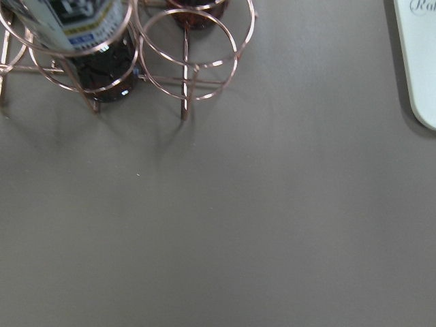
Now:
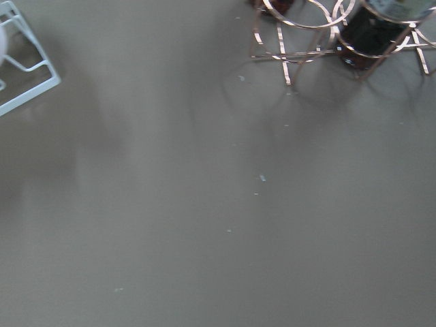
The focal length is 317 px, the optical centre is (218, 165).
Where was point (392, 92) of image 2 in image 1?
[136, 133]
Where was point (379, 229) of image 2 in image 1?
[71, 310]
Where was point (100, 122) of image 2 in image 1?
out of view
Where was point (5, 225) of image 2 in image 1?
out of view
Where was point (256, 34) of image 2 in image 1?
out of view
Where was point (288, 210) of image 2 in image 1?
out of view
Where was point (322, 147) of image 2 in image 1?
[23, 195]
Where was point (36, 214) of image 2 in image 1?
out of view
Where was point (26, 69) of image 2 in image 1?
out of view
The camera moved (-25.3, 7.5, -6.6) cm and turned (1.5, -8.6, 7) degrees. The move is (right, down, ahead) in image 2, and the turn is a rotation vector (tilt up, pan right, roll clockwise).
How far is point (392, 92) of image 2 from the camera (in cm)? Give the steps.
Match in image 1: (136, 133)
Lens distortion: small
Without the rotation = (136, 133) rotated by (-1.5, 8.6, -7) degrees = (183, 149)
Parallax in x = 183 − 392 = -209 px
Pixels from centre = 183 − 218 = -35 px
Depth = (focal length × move right − pixels from centre × move ahead) / parallax = (317 × (-25.3) − (-35) × (-6.6)) / (-209) = (-8020.1 − 231) / (-209) = -8251.1 / (-209) = 39.5 cm
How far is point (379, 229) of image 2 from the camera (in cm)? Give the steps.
Match in image 1: (71, 310)
Lens distortion: small
Without the rotation = (71, 310) rotated by (-1.5, 8.6, -7) degrees = (142, 326)
Parallax in x = 142 − 379 = -237 px
Pixels from centre = 142 − 218 = -76 px
Depth = (focal length × move right − pixels from centre × move ahead) / parallax = (317 × (-25.3) − (-76) × (-6.6)) / (-237) = (-8020.1 − 501.6) / (-237) = -8521.7 / (-237) = 36.0 cm
